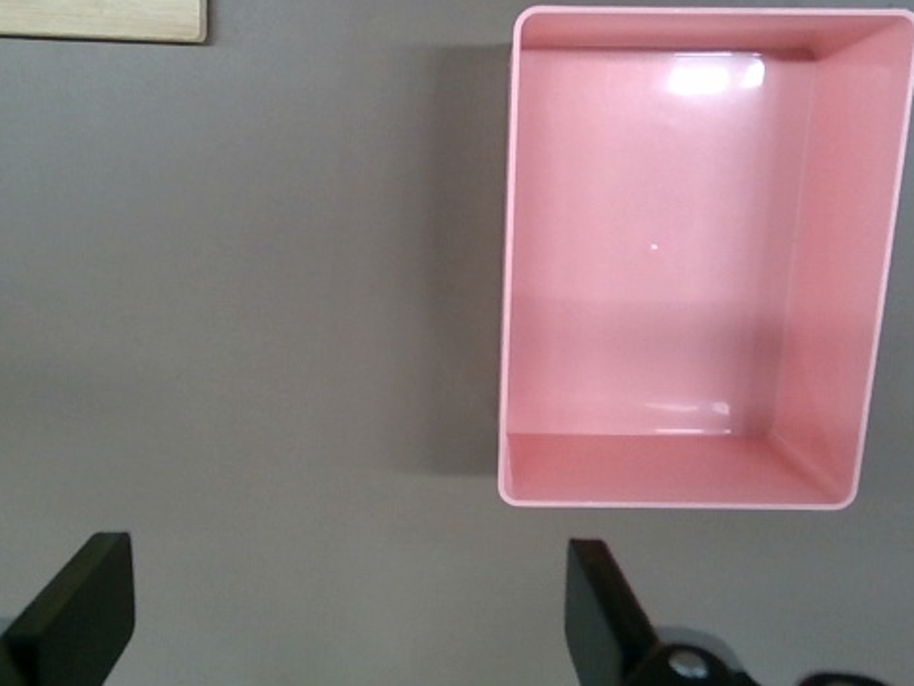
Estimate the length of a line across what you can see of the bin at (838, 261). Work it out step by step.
Physical size ≈ 32.2 cm
Edges: (701, 506), (716, 10)
Apparent size = √((716 - 701)² + (506 - 10)²) = 496 px
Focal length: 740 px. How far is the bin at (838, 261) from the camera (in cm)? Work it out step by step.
Depth = focal length · physical size / apparent size = 740 · 32.2 / 496 = 48.0 cm
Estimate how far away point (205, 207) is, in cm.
55.9
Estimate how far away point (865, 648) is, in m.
0.620
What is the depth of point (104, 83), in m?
0.541
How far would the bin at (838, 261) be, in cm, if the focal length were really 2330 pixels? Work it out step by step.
Depth = focal length · physical size / apparent size = 2330 · 32.2 / 496 = 151.3 cm
